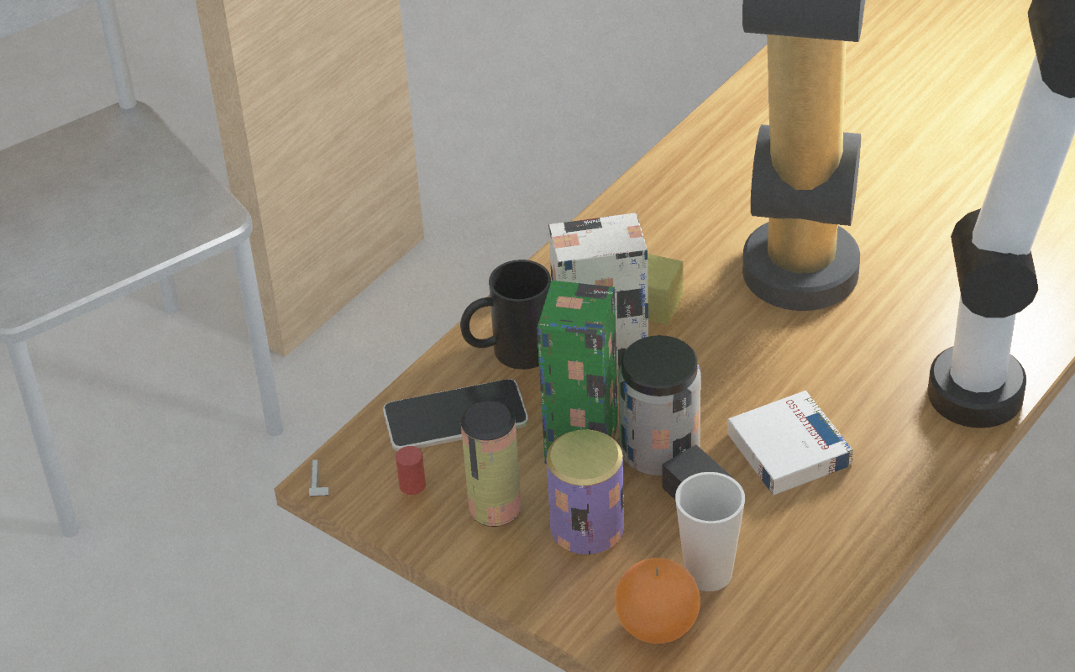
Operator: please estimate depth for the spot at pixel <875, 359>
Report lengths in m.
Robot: Around 2.29 meters.
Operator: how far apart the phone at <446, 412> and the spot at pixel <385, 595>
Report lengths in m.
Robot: Around 1.12 meters.
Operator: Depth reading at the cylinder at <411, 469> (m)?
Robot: Around 2.15 meters.
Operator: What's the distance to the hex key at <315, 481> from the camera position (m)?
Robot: Around 2.18 meters.
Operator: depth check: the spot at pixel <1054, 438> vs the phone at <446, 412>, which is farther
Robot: The spot at pixel <1054, 438>.
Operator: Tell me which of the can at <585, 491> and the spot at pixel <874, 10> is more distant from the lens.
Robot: The spot at pixel <874, 10>.
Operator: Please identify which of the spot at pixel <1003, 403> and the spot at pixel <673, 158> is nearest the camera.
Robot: The spot at pixel <1003, 403>.
